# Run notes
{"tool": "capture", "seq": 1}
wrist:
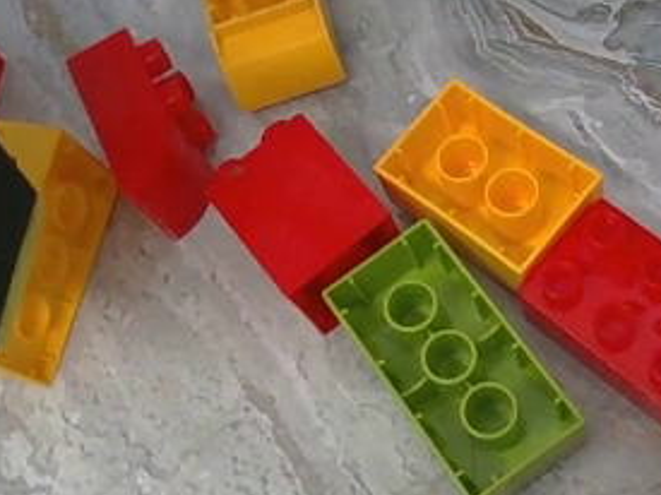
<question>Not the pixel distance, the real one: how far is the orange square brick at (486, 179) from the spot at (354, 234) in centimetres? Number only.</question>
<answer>3.6</answer>
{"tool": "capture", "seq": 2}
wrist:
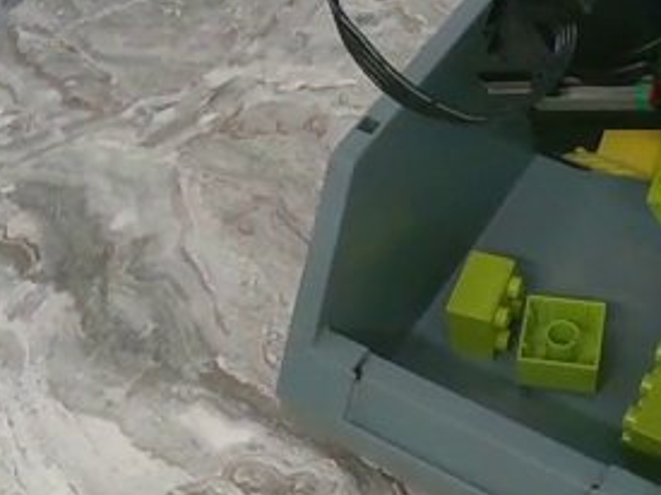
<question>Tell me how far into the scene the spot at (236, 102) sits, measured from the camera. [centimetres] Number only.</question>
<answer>52.4</answer>
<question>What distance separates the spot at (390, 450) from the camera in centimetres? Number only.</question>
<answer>32.9</answer>
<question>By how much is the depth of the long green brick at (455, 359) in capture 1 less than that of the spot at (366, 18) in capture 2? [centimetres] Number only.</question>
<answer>32.6</answer>
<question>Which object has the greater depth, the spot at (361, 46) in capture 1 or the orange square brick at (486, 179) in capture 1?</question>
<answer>spot at (361, 46) in capture 1</answer>
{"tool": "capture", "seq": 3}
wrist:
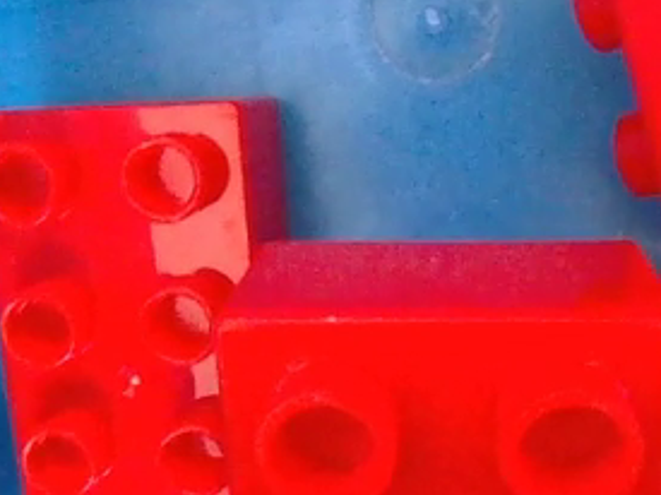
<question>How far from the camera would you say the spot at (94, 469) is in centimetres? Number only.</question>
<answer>11.2</answer>
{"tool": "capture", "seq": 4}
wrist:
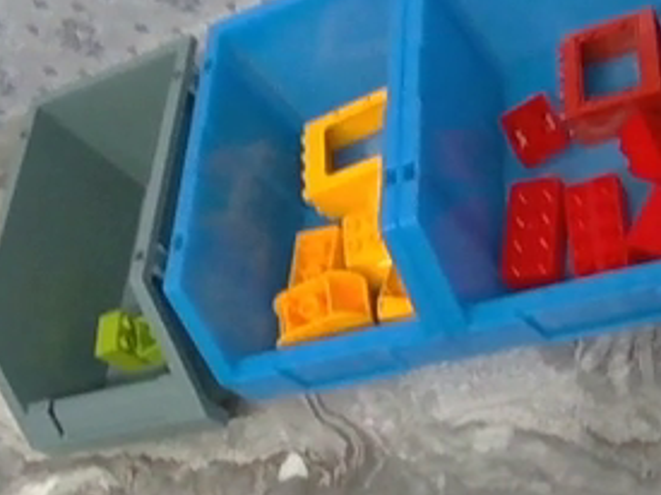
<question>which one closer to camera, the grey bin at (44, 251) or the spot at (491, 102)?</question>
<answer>spot at (491, 102)</answer>
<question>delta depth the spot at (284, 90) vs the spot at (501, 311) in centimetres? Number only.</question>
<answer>19.8</answer>
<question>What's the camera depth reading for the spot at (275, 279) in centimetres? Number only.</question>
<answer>61.9</answer>
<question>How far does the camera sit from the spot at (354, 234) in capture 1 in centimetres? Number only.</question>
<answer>22.2</answer>
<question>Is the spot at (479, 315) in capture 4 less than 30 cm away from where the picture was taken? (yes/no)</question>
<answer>no</answer>
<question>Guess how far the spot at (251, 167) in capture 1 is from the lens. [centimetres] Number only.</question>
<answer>23.8</answer>
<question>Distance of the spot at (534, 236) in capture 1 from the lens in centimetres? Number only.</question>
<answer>22.3</answer>
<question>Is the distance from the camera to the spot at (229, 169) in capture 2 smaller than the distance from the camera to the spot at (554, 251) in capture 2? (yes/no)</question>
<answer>no</answer>
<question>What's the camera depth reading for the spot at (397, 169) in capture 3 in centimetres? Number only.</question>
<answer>12.3</answer>
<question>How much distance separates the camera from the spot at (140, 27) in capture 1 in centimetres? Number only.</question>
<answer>30.6</answer>
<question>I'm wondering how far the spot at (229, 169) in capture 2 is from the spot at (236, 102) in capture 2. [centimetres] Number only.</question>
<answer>4.9</answer>
